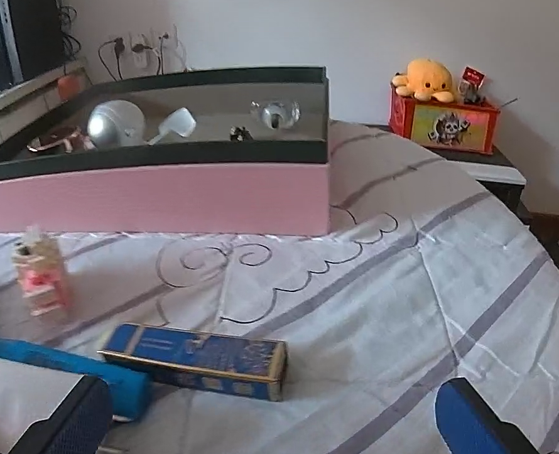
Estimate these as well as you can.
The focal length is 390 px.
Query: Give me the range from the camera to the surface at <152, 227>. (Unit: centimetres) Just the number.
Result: 23.8
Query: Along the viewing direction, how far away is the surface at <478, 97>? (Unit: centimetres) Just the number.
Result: 113.2
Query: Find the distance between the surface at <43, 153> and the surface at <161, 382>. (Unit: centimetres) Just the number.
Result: 20.3
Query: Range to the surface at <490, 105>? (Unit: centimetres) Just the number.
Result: 107.9
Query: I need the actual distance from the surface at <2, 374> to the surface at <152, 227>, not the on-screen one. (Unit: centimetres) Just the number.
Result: 13.9
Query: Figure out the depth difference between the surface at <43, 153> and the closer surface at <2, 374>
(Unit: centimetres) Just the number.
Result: 13.4
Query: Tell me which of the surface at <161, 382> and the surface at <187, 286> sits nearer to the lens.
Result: surface at <161, 382>
